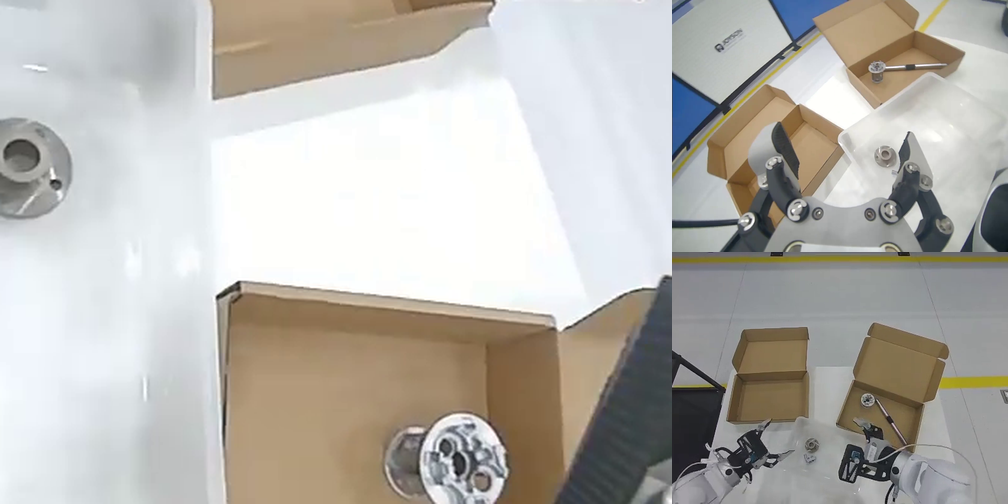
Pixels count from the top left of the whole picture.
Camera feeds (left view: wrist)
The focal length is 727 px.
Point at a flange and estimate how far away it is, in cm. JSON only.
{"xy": [15, 171], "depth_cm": 39.1}
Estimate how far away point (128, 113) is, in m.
0.428
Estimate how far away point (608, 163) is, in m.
1.400
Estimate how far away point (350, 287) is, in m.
0.467
